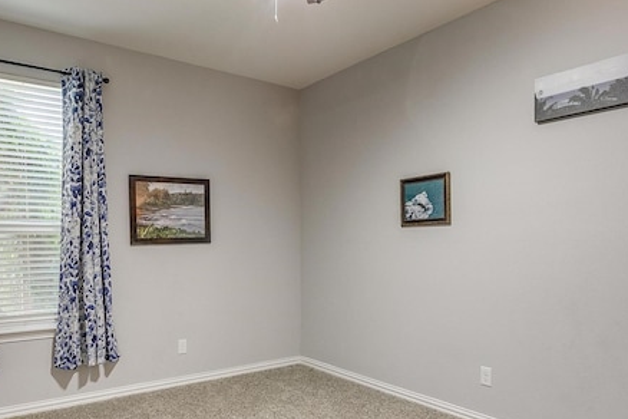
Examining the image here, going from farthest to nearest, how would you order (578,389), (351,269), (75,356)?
(351,269)
(75,356)
(578,389)

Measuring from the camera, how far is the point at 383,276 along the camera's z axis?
3.80m

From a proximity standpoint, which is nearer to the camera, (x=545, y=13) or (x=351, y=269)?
(x=545, y=13)

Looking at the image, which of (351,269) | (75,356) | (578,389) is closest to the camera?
(578,389)

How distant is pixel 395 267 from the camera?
12.2ft

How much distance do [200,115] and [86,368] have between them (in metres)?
2.22

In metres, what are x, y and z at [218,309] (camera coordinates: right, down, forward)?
(-0.84, 0.87, 4.06)

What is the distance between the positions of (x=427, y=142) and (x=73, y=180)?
2.51m

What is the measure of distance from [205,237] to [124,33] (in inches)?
65.4

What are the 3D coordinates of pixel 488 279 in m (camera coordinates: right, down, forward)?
(1.10, 0.45, 3.10)

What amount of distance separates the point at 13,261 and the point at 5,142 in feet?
2.64

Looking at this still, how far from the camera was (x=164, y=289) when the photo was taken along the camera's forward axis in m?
3.76

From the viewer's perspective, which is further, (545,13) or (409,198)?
(409,198)

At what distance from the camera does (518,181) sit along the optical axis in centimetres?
299

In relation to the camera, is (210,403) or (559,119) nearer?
(559,119)

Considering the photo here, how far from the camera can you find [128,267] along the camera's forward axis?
11.8 feet

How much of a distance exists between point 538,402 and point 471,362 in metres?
0.47

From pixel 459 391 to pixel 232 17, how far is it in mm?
2917

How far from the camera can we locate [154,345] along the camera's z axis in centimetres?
366

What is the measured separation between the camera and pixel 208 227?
159 inches

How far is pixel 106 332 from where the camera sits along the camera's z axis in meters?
3.34

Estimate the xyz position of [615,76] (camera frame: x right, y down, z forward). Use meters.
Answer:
(1.52, -0.66, 2.60)

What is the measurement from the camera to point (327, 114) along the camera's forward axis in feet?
14.5
